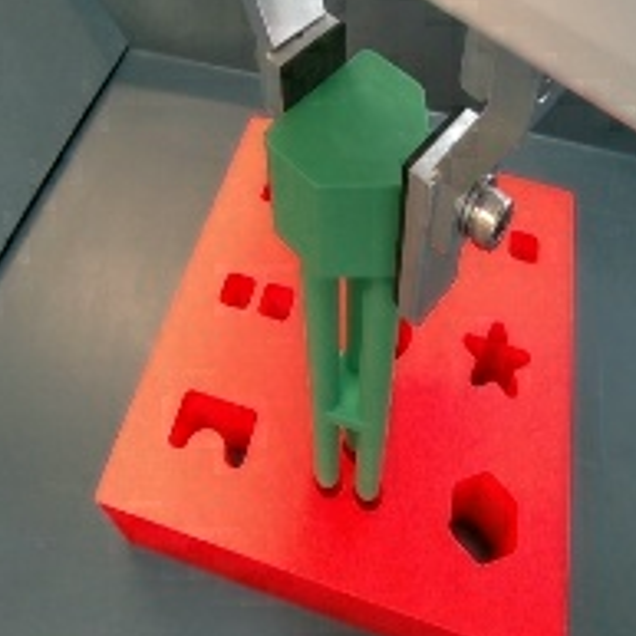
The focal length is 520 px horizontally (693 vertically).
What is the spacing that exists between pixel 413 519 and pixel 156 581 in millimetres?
145

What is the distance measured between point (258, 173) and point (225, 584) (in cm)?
19.7

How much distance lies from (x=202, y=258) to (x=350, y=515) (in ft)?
0.49

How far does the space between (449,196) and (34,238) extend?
37.1 centimetres

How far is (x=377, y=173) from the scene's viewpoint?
0.13 metres

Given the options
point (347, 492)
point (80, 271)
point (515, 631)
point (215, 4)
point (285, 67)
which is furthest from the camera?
point (215, 4)

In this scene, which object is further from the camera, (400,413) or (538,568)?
(400,413)

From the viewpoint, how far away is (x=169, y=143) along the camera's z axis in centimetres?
43.8

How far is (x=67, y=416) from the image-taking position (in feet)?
1.07

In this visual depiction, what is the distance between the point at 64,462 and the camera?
314mm

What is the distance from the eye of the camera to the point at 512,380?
0.28 m

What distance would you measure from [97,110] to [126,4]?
0.08 m

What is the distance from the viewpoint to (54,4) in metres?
0.46

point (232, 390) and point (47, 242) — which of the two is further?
point (47, 242)

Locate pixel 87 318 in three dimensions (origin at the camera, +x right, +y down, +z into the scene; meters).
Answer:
(-0.159, 0.000, 0.360)

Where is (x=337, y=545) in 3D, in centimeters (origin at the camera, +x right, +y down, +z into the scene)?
(0.9, 8.1, 24.0)

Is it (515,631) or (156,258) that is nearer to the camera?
(515,631)

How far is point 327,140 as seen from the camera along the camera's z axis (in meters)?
0.13

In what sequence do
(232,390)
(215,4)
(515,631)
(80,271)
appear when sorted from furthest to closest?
(215,4) → (80,271) → (232,390) → (515,631)

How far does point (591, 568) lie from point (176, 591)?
0.759 ft

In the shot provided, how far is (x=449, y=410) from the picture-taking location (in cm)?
27.0

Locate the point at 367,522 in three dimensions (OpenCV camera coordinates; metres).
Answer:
(0.024, 0.074, 0.244)

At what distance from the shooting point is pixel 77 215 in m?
0.40
